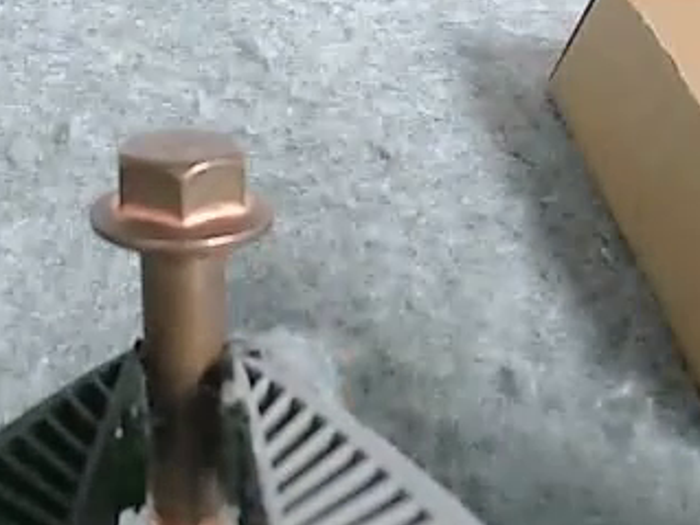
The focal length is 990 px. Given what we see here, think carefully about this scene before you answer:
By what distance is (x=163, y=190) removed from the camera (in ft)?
0.36

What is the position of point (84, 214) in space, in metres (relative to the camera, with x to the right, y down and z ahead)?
(-0.069, -0.012, 0.251)

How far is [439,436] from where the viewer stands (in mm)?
236

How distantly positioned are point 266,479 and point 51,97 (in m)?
0.20

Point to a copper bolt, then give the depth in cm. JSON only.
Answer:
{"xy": [181, 211], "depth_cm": 11.2}

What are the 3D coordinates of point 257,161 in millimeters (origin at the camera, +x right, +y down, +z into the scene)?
(-26, -29, 283)

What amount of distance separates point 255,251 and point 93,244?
0.139 feet

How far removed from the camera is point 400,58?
13.21 inches

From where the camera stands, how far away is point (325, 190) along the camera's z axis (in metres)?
0.28

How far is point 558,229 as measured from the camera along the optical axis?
297mm

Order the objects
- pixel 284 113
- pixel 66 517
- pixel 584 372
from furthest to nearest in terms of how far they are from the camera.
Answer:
1. pixel 284 113
2. pixel 584 372
3. pixel 66 517

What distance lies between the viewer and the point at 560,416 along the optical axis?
250mm

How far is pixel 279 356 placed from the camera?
9.37 inches

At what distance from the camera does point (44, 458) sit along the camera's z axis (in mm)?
103

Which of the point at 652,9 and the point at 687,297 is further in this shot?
the point at 652,9

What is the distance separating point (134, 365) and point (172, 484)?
1.7 cm

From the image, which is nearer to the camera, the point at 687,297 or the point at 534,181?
the point at 687,297

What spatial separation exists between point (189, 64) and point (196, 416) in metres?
0.20
